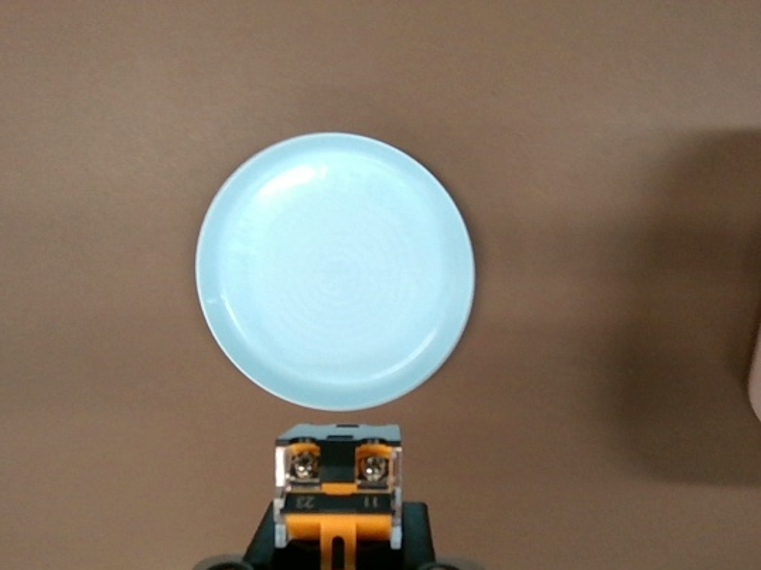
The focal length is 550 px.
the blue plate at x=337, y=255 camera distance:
14.8 inches
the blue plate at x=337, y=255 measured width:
7.3 inches
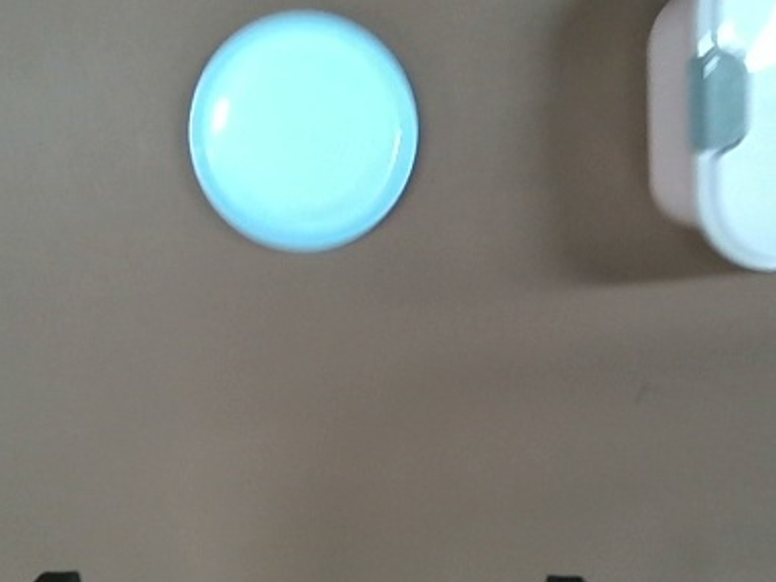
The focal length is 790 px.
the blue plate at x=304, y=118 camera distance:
25.6 inches
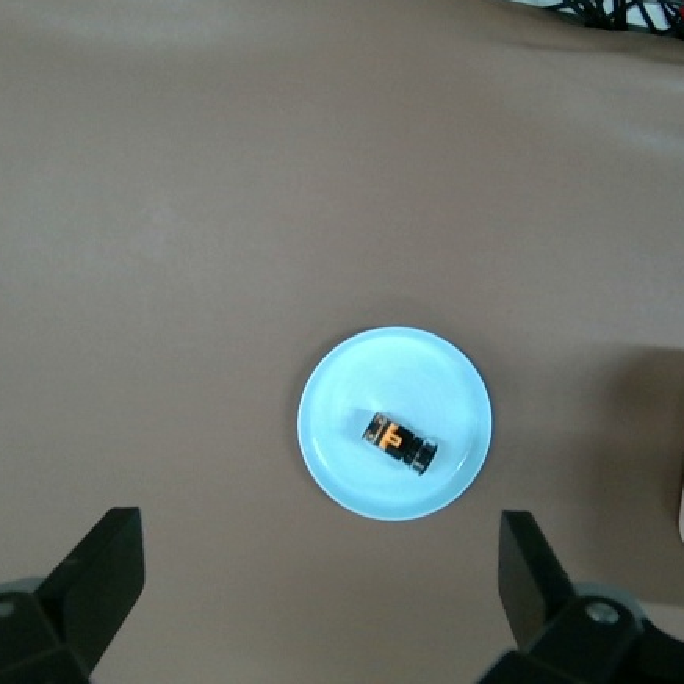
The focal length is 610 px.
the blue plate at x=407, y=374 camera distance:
23.3 inches
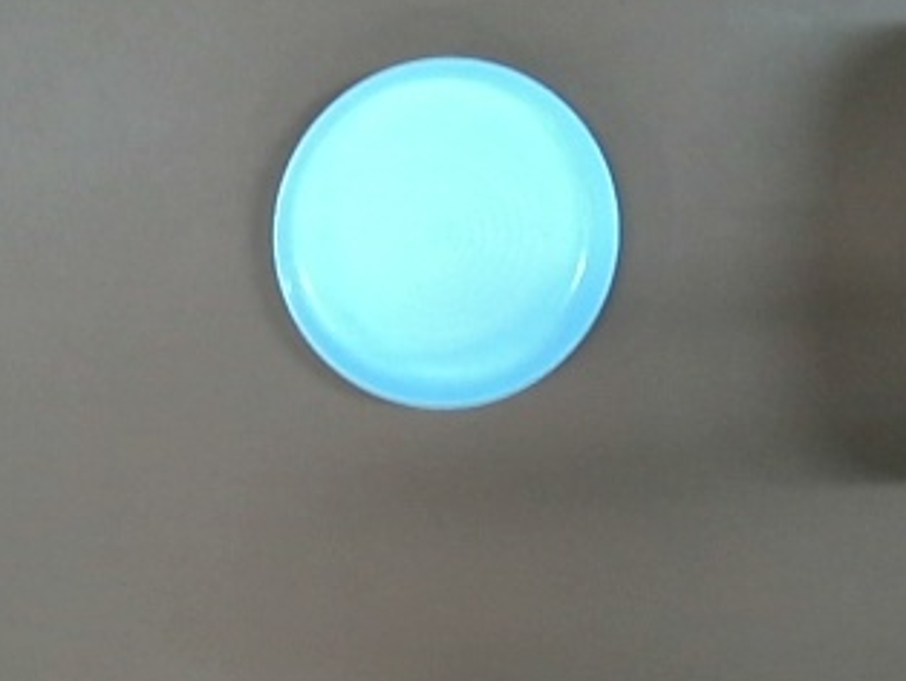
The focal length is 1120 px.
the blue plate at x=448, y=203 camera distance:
24.0 inches
